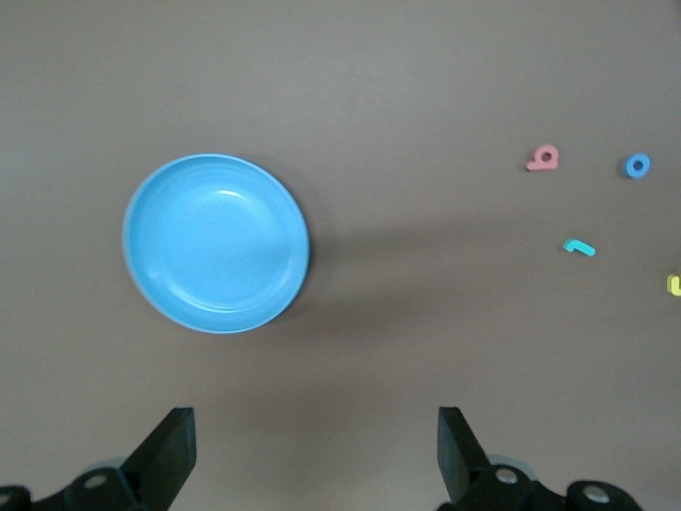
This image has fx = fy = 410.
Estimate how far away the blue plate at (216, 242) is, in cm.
43.6
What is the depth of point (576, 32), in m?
0.414
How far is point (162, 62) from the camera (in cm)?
42.0
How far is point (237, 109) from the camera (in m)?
0.432
